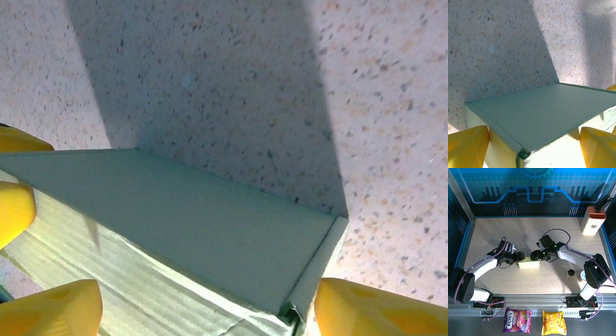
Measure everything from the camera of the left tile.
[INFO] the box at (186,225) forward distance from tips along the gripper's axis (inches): 0.9
